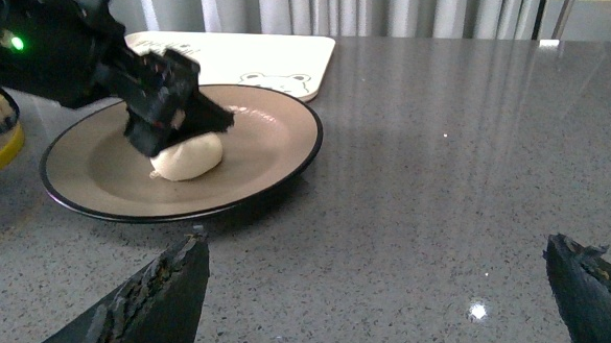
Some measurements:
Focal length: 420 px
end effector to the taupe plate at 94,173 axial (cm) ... 19.8
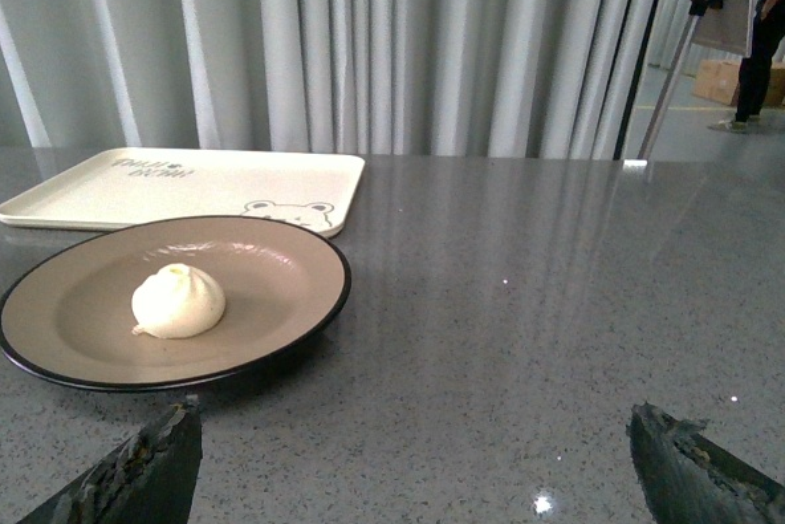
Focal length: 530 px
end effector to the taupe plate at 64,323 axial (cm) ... 20.5
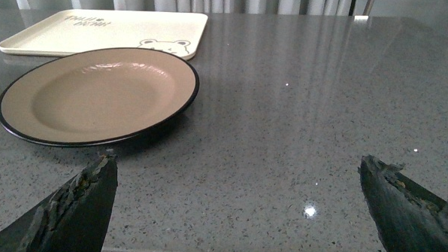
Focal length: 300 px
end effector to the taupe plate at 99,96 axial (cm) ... 26.1
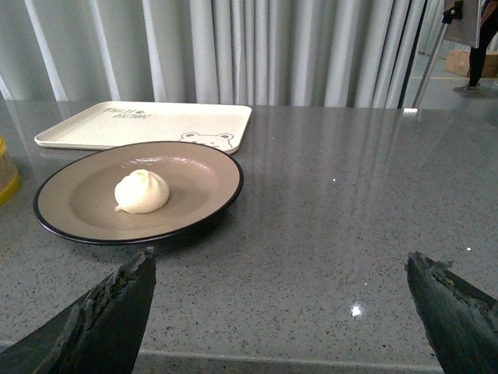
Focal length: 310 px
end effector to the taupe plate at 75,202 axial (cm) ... 20.8
